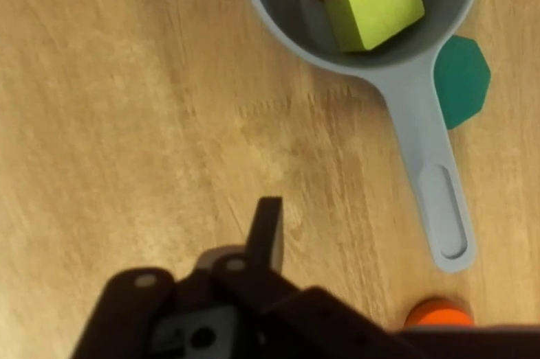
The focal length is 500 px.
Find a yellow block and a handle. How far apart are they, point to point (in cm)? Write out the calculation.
Yellow block: pixel (373, 3), depth ≈ 19.2 cm
Handle: pixel (404, 82), depth ≈ 17.9 cm
Gap across the image ≈ 3.3 cm
Depth gap = 19.2 - 17.9 = 1.3 cm
Straight-line distance = √(gap across the image² + depth gap²) = √(3.3² + 1.3²) = 3.5 cm
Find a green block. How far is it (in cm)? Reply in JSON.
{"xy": [462, 75], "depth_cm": 20.1}
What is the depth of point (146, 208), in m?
0.23
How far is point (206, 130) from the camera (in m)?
0.23
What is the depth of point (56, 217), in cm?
22.9
